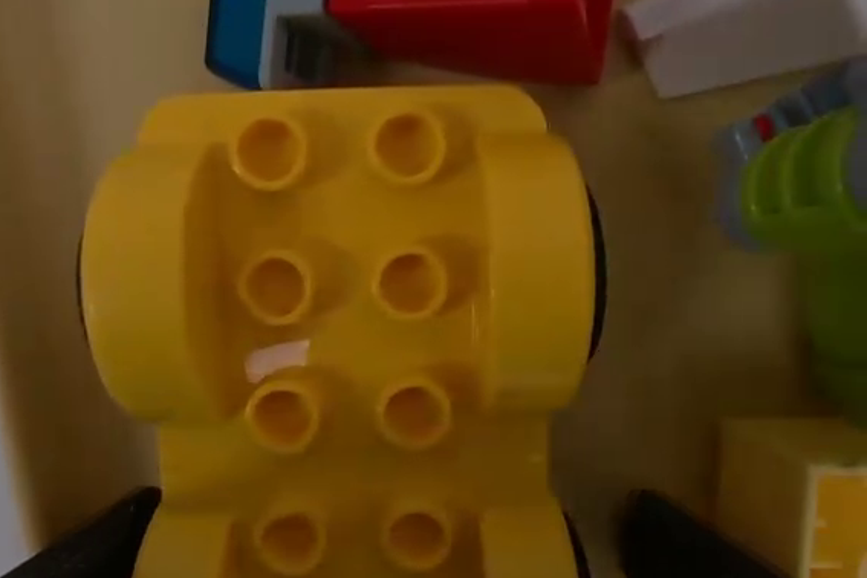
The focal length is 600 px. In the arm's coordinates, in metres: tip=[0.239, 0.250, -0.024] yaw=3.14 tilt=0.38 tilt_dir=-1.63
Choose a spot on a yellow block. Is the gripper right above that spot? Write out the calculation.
Yellow block: at (338, 282)
Where the gripper would land: (393, 523)
Gap right in the image ~ -0.006 m
Gap up in the image ~ 0.040 m
Image right, in the arm's axes = (cos(yaw), sin(yaw)) = (cos(3.14), sin(3.14)) = (-1.000, 0.002)
Image up, in the arm's axes = (-sin(yaw), cos(yaw)) = (-0.002, -1.000)
Move = gap right * image right + gap up * image up = -0.006 * (-1.000, 0.002) + 0.040 * (-0.002, -1.000) = (0.006, -0.040) m
Goal = tip + move = (0.239, 0.250) + (0.006, -0.040) = (0.245, 0.210) m
Distance to move = sqrt(0.006**2 + (-0.040)**2) = 0.040 m
Lined up (within 0.02 m)? 0.040 >= 0.02, so no
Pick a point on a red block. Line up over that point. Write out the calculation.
Red block: at (508, 6)
Where the gripper would land: (393, 523)
Gap right in the image ~ 0.013 m
Gap up in the image ~ 0.069 m
Image right, in the arm's axes = (cos(yaw), sin(yaw)) = (cos(3.14), sin(3.14)) = (-1.000, 0.002)
Image up, in the arm's axes = (-sin(yaw), cos(yaw)) = (-0.002, -1.000)
Move = gap right * image right + gap up * image up = 0.013 * (-1.000, 0.002) + 0.069 * (-0.002, -1.000) = (-0.013, -0.069) m
Goal = tip + move = (0.239, 0.250) + (-0.013, -0.069) = (0.226, 0.181) m
Distance to move = sqrt((-0.013)**2 + (-0.069)**2) = 0.070 m
Lined up before moving (within 0.02 m)? 0.070 >= 0.02, so no
